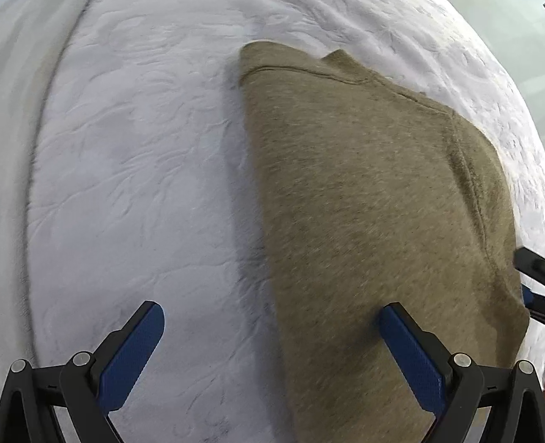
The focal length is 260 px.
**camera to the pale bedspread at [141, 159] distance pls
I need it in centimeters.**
It's about 14.0 cm away.

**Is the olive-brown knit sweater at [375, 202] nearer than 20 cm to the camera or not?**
Yes.

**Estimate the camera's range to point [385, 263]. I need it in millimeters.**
That's 122 mm.

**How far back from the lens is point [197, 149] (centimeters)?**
That's 14.8 cm.

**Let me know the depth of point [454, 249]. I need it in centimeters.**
About 13.8 cm from the camera.

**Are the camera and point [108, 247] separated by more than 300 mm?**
No.

